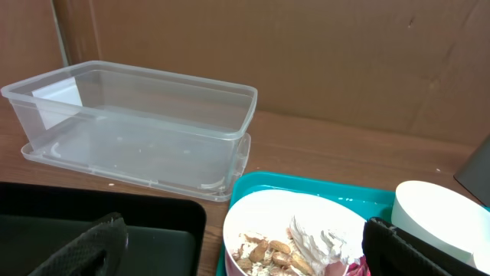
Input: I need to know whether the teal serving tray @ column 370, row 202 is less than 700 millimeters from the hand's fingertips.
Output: yep
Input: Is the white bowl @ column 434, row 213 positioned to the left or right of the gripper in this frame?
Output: right
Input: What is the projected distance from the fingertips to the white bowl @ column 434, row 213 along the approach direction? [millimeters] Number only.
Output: 167
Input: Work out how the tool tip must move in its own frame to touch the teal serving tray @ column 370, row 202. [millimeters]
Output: right: 186, then down: 174, then forward: 220
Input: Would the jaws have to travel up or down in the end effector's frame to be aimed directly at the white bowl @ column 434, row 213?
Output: down
